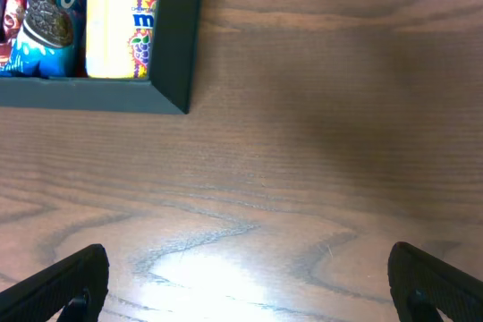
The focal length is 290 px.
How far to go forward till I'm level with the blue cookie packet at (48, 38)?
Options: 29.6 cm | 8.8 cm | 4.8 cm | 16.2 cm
16.2 cm
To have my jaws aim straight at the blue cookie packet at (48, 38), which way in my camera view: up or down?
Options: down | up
up
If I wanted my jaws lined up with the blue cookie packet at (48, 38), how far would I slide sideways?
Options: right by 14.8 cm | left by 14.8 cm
left by 14.8 cm
